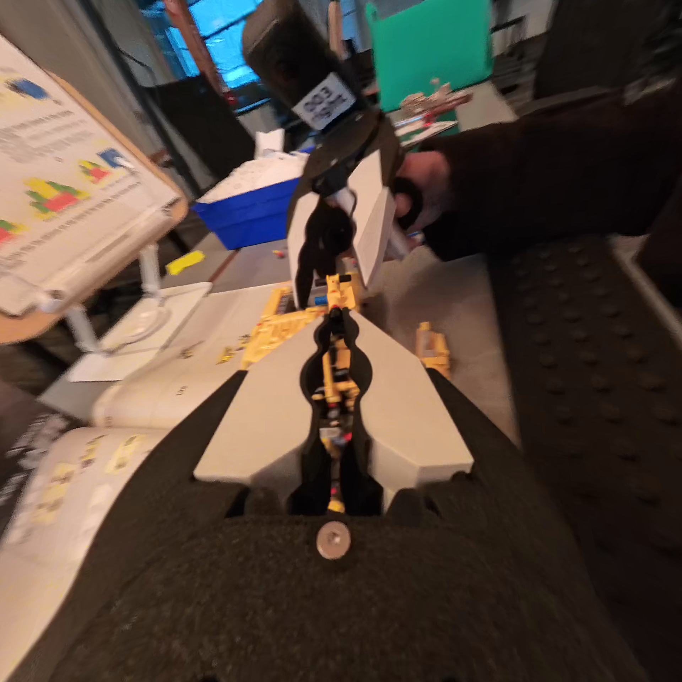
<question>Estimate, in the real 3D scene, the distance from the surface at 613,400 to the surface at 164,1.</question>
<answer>502.8 centimetres</answer>
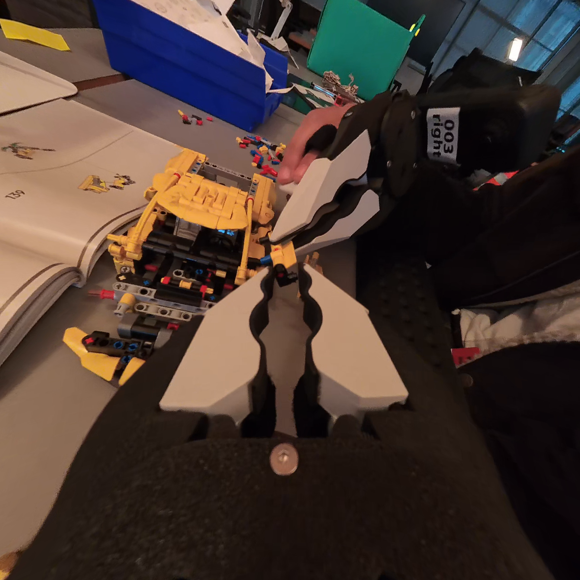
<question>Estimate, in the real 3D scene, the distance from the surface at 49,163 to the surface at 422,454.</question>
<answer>36.9 centimetres</answer>
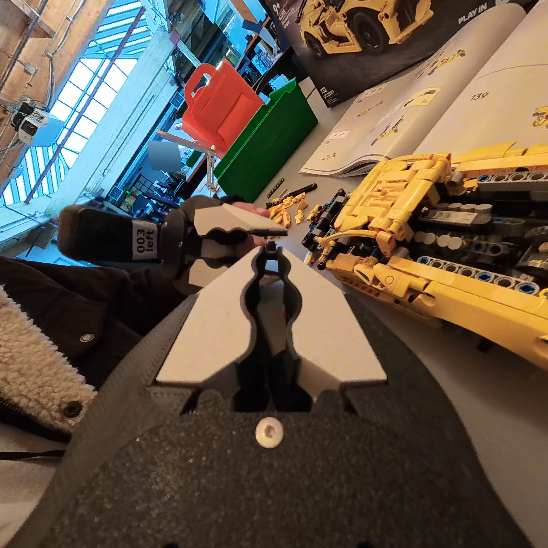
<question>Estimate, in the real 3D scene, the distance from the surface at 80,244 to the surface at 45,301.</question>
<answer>19.5 centimetres</answer>
